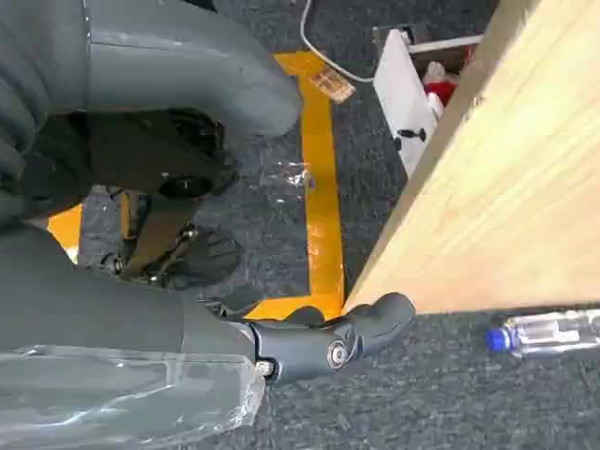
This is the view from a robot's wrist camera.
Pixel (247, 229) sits 0.768 metres from the camera.
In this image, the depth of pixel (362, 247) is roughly 0.769 metres.
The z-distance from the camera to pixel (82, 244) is 0.738 metres.
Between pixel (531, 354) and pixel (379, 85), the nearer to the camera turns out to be pixel (531, 354).
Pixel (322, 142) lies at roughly 0.841 metres from the camera.
